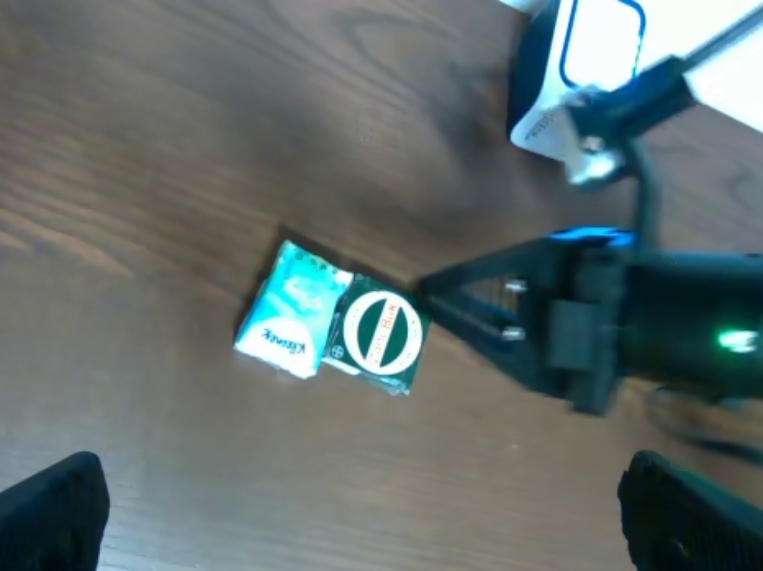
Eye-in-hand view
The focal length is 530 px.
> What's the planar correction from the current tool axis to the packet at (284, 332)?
left: 4.7 cm, then down: 9.2 cm
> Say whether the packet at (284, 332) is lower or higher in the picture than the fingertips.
higher
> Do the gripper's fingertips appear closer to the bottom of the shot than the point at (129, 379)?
yes
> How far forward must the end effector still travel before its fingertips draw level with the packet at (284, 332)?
21.3 cm
